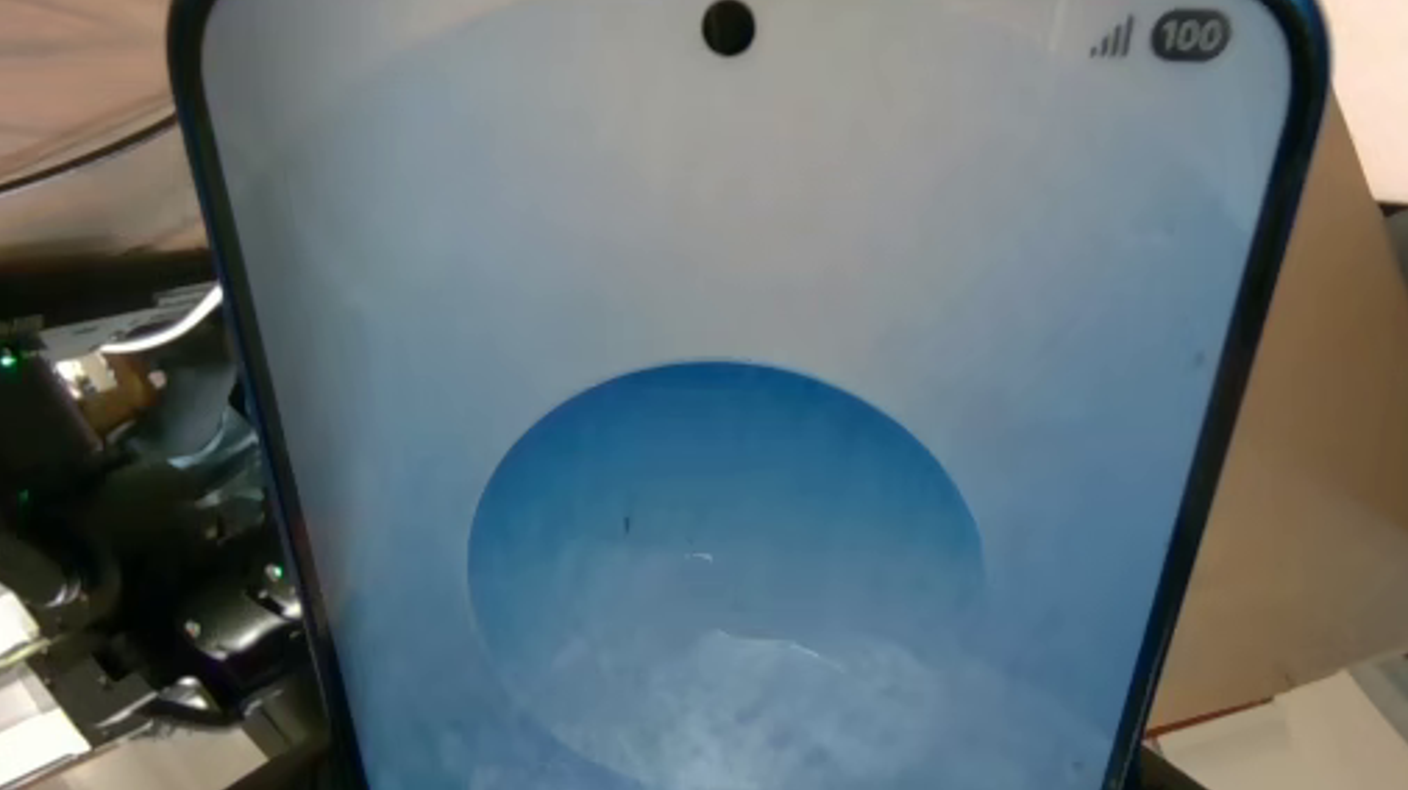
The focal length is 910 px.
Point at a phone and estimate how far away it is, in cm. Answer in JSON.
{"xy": [749, 262], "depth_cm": 6.6}
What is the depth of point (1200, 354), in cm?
6.7
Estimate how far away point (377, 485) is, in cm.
7.5
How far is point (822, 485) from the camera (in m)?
0.073
